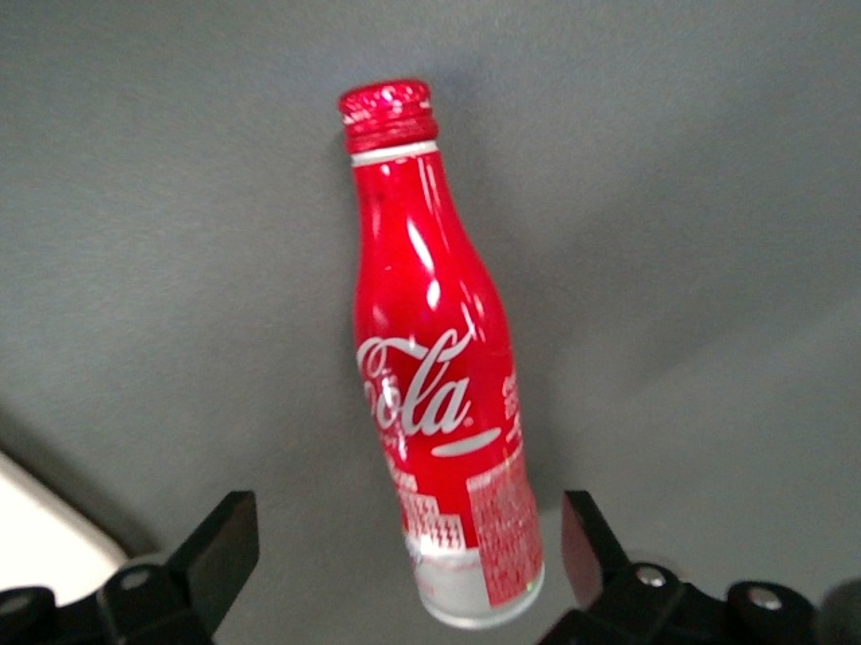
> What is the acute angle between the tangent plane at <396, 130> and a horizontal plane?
Approx. 3 deg.
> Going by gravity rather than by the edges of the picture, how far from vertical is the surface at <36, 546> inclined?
Approx. 85 deg.
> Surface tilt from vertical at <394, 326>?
Approx. 65 deg.
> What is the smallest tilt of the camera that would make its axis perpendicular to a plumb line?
Approx. 73 deg.
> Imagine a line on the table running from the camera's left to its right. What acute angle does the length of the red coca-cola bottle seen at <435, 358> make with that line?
Approx. 79 deg.
